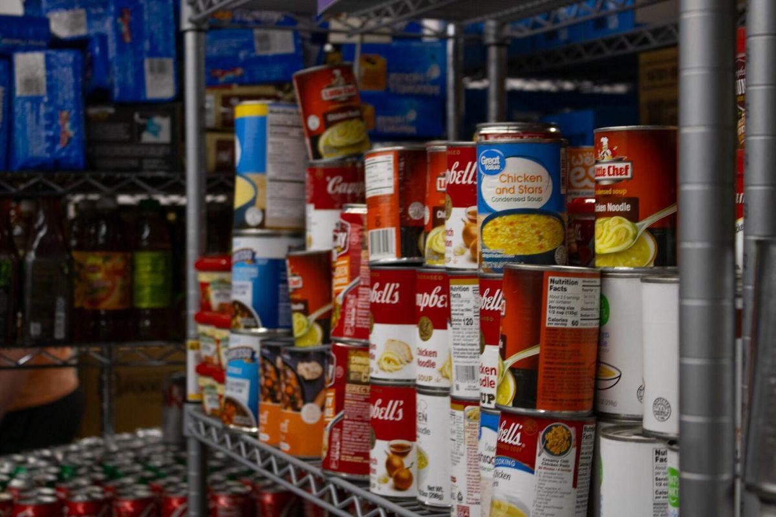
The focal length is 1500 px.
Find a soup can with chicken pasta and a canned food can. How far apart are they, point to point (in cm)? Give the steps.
Soup can with chicken pasta: at (548, 337), depth: about 105.6 cm
Canned food can: at (661, 354), depth: about 99.4 cm
Offset across the image: about 6.8 cm
Depth offset = 105.6 - 99.4 = 6.2 cm
Distance = sqrt(offset across the image^2 + depth offset^2) = sqrt(6.8^2 + 6.2^2) = 9.2 cm
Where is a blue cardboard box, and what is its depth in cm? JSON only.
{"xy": [47, 110], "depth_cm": 211.4}
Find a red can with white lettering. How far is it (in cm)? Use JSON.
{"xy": [460, 207], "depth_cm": 116.4}
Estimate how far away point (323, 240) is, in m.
1.45
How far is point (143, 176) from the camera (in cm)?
222.8
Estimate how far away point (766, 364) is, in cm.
75.9
